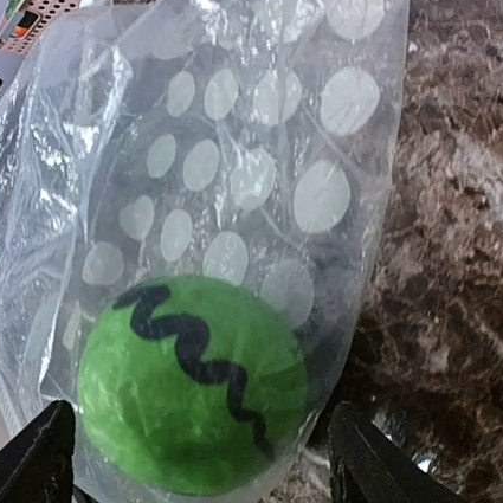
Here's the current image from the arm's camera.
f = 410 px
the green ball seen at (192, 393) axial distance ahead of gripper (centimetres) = 1.1
